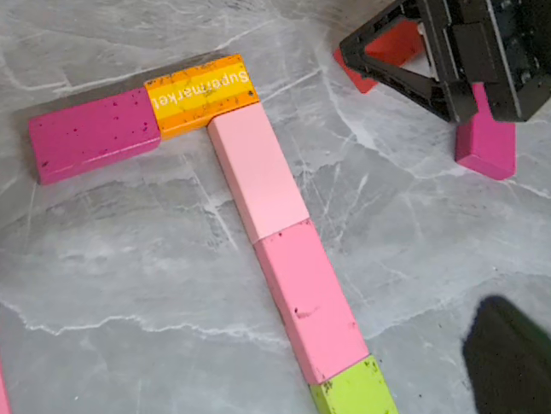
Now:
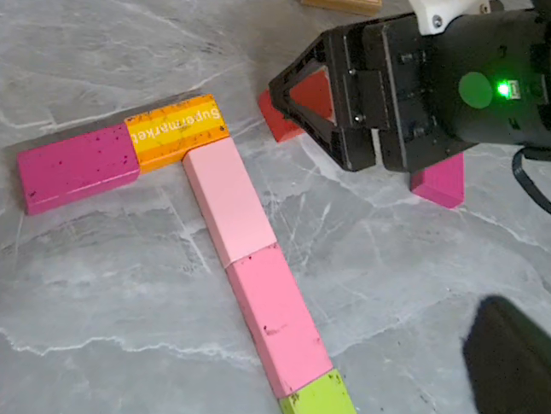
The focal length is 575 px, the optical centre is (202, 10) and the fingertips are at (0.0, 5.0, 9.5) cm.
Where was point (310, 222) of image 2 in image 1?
[345, 194]
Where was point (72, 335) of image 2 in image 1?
[88, 314]
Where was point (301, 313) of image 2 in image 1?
[335, 294]
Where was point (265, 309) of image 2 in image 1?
[296, 290]
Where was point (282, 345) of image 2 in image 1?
[314, 329]
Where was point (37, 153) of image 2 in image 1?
[50, 118]
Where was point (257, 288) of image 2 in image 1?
[287, 268]
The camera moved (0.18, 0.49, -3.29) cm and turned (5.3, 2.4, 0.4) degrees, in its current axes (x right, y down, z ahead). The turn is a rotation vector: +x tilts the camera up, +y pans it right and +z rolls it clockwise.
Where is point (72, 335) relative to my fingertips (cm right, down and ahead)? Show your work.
Same point in image 1: (88, 314)
Lens distortion: small
With the camera's turn undone = (88, 314) rotated by (-5.3, -2.4, -0.4) degrees = (58, 390)
Shift in y = 390 - 335 = 55 px
Pixels from centre = 390 - 10 = 380 px
Depth = (focal length × move down - pixels from centre × move ahead) / shift = (575 × 0.49 - 380 × (-3.29)) / 55 = (281.75 - (-1250.2)) / 55 = 1531.95 / 55 = 27.9 cm
Right of the camera ≈ -6.3 cm
Down from the camera ≈ 14.8 cm
From the fingertips = (right, down, depth) - fingertips = (-6.3, 14.8, 27.9) - (0.0, 5.0, 9.5) = (-6.3, 9.8, 18.4) cm
Between the fingers? no
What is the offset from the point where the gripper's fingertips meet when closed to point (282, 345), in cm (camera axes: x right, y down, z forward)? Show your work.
Same point in image 1: (314, 329)
Lens distortion: small
With the camera's turn undone = (314, 329) rotated by (-5.3, -2.4, -0.4) degrees = (297, 399)
Shift in y = 399 - 345 = 54 px
Pixels from centre = 399 - 10 = 389 px
Depth = (focal length × move down - pixels from centre × move ahead) / shift = (575 × 0.49 - 389 × (-3.29)) / 54 = (281.75 - (-1279.81)) / 54 = 1561.56 / 54 = 28.9 cm
Right of the camera ≈ 4.1 cm
Down from the camera ≈ 15.8 cm
From the fingertips = (right, down, depth) - fingertips = (4.1, 15.8, 28.9) - (0.0, 5.0, 9.5) = (4.1, 10.8, 19.4) cm
Between the fingers? no
